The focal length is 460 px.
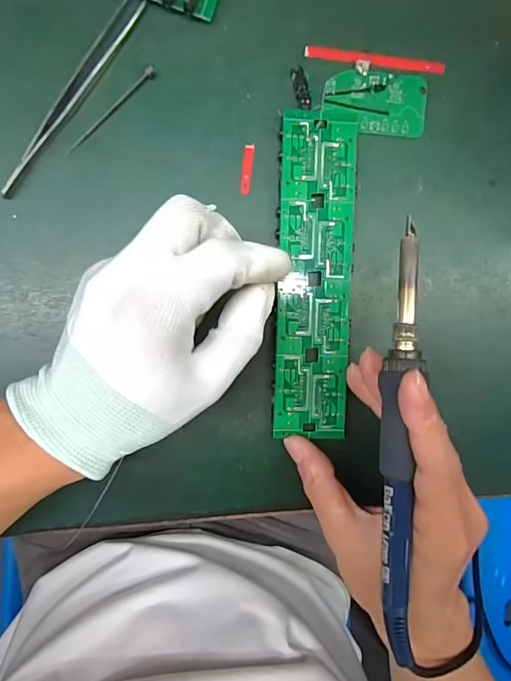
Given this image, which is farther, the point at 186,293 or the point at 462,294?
the point at 462,294

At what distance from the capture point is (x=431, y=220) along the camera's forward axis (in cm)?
27.3

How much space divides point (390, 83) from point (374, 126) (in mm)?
26

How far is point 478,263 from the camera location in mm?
279

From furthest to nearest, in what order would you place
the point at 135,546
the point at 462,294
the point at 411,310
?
the point at 135,546 > the point at 462,294 > the point at 411,310

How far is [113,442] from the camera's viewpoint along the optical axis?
0.210m

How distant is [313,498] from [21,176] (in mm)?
234

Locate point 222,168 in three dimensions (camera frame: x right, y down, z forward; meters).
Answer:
(-0.018, -0.097, 0.261)

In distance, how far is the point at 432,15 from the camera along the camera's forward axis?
0.869ft

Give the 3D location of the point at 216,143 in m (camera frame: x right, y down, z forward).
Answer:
(-0.022, -0.111, 0.261)

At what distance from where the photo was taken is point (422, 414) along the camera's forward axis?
199 millimetres

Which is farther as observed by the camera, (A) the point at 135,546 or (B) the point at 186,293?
(A) the point at 135,546

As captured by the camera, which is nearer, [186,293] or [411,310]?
[186,293]

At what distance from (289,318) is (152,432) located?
0.100 meters

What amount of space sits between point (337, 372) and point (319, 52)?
181 mm

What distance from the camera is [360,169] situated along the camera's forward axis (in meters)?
0.267

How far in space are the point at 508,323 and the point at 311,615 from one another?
11.31 inches

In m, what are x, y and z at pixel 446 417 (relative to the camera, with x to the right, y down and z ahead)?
(0.118, 0.047, 0.287)

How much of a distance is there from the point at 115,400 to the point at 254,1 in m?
0.230

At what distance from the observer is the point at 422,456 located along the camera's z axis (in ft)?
0.670

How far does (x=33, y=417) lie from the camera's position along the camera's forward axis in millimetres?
209

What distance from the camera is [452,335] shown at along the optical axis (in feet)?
0.929

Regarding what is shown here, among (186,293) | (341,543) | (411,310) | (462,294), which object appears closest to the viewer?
(186,293)
